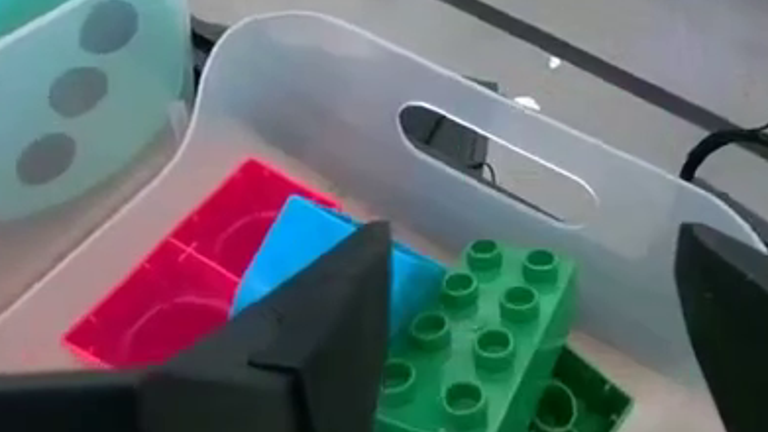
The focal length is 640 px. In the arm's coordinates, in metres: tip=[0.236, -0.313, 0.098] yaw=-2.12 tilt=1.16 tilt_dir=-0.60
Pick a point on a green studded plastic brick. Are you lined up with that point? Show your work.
Green studded plastic brick: at (488, 344)
Spot straight below the gripper: (504, 361)
Offset right in the picture ~ -0.003 m
Offset up in the picture ~ 0.005 m
Picture right, in the arm's axes = (cos(yaw), sin(yaw)) = (cos(-2.12), sin(-2.12)) = (-0.522, -0.853)
Picture up, in the arm's axes = (-sin(yaw), cos(yaw)) = (0.853, -0.522)
Move = offset right * picture right + offset up * picture up = -0.003 * (-0.522, -0.853) + 0.005 * (0.853, -0.522) = (0.006, 0.000) m
Target = tip + move = (0.236, -0.313) + (0.006, 0.000) = (0.242, -0.313) m
Length of the move = sqrt(0.006**2 + 0.000**2) = 0.006 m
Lined up (within 0.02 m)? 0.006 < 0.02, so yes
